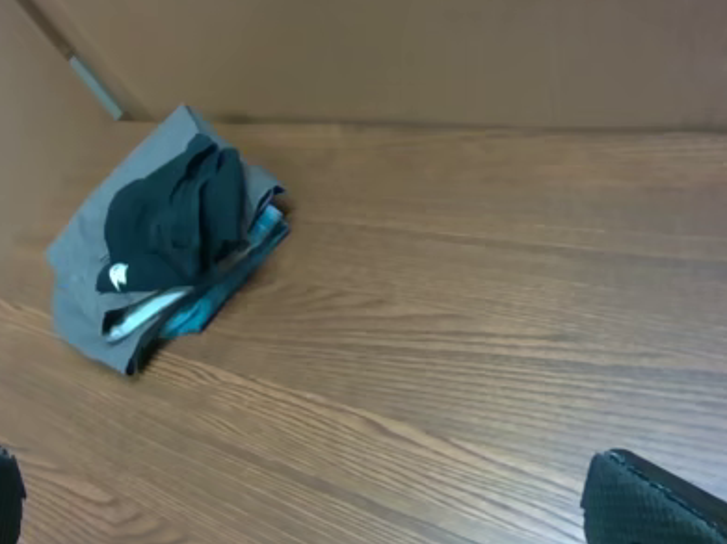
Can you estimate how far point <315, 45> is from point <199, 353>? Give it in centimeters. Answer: The real-world distance between point <199, 353> and point <315, 45> is approximately 38.5 cm.
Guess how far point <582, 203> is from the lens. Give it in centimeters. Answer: Point <582, 203> has a depth from the camera of 63.1 cm.
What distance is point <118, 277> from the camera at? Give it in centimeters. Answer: Point <118, 277> appears at a camera distance of 64.8 cm.
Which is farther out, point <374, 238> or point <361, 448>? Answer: Comparing how far point <374, 238> and point <361, 448> are from the camera, the farther is point <374, 238>.
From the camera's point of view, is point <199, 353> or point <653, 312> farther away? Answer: As for point <653, 312> and point <199, 353>, the farther away is point <199, 353>.
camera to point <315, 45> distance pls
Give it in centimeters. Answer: From the lens, point <315, 45> is about 70.6 cm away.
